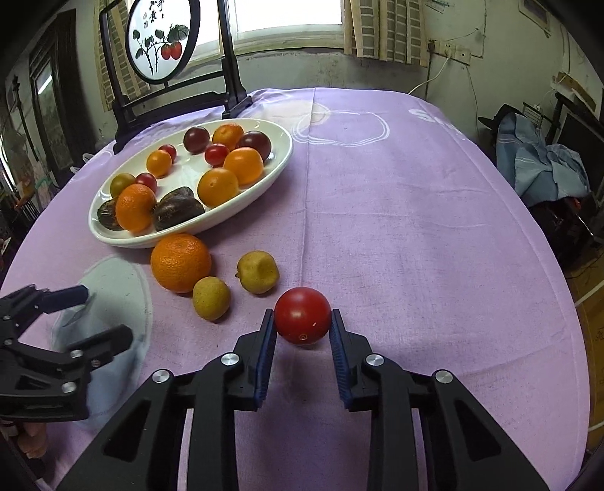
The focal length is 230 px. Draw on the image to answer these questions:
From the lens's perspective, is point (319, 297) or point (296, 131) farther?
point (296, 131)

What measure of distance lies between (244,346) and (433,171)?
255mm

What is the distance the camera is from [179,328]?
0.135 meters

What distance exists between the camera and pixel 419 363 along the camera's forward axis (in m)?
0.108

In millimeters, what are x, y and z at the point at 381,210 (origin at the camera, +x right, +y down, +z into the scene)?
(67, -39, 186)

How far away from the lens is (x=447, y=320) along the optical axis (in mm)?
121

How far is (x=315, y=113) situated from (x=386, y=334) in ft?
1.190

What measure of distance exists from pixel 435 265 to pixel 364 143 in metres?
0.191

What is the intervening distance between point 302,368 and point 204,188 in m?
0.157

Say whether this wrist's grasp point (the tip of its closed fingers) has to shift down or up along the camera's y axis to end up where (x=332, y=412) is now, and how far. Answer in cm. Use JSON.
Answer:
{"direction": "down", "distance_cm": 4.3}

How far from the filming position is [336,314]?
113 millimetres

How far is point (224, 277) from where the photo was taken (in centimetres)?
16.0

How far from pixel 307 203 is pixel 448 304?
0.141 metres

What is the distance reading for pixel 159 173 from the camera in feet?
0.806

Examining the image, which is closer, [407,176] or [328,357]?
[328,357]

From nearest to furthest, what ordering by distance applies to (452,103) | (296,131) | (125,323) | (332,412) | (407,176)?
(332,412) < (125,323) < (407,176) < (296,131) < (452,103)

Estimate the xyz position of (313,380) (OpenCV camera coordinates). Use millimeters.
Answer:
(5, 66, 112)

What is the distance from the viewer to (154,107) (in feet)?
2.947

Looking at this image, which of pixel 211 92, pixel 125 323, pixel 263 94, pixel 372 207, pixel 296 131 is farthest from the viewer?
pixel 263 94

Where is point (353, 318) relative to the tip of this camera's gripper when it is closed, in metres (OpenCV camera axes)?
(0.029, 0.000, 0.002)

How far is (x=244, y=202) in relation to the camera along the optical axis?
173mm

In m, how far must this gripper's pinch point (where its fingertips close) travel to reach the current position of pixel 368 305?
0.040

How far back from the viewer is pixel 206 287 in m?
0.130

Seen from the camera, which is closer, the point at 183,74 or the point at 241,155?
the point at 241,155

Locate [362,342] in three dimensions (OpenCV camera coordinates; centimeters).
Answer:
(2.5, 3.6, 9.2)

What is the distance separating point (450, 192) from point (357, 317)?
0.172 m

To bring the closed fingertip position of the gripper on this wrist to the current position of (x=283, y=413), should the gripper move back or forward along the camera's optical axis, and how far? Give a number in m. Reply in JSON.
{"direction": "back", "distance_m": 0.027}
